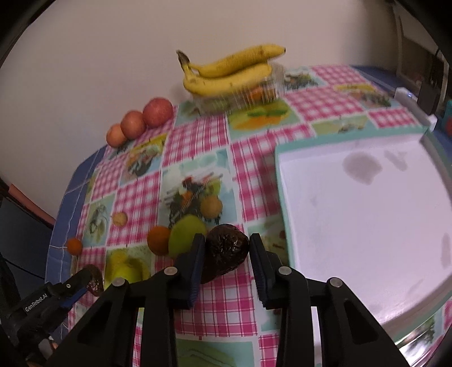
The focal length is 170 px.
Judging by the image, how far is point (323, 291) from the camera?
6.1 centimetres

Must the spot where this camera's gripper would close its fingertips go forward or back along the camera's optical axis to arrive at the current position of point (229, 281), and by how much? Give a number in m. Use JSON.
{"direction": "forward", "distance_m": 0.032}

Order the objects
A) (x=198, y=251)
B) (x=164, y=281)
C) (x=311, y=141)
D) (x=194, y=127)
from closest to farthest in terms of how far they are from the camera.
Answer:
(x=164, y=281) → (x=198, y=251) → (x=311, y=141) → (x=194, y=127)

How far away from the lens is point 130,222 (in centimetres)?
25.1

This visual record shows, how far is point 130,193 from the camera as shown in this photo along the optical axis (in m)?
0.287

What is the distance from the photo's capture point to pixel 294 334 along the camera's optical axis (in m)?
0.039

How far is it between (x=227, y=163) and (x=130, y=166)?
0.226 metres

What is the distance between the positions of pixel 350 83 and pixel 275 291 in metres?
0.435

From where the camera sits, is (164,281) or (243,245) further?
(243,245)

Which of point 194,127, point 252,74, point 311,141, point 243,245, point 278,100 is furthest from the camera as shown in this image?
point 194,127

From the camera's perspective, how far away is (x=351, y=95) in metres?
0.230

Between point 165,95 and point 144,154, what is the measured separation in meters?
0.205

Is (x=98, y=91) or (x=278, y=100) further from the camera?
(x=98, y=91)

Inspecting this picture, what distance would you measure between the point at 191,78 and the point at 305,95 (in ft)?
0.708

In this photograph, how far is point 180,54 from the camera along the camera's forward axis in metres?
0.246

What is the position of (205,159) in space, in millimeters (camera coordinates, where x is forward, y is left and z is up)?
(256, 29, 52)

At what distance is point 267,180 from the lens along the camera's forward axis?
20.6 cm

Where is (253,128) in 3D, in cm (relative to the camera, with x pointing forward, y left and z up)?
(25.1, -4.4, 9.9)

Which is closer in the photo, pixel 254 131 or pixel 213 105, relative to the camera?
pixel 254 131

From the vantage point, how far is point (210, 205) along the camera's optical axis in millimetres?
192

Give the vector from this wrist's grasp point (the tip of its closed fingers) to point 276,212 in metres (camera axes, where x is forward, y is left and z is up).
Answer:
(0.052, -0.055, 0.016)

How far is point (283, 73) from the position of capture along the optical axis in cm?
24.0

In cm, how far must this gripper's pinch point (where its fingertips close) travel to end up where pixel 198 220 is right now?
6.1

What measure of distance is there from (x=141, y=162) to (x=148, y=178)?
62 mm

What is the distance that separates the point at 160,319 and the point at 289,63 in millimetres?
515

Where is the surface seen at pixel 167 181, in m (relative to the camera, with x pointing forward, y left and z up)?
(0.264, 0.091, 0.019)

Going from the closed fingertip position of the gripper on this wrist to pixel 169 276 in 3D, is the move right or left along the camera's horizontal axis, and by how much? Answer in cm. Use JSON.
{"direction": "left", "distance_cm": 2.6}
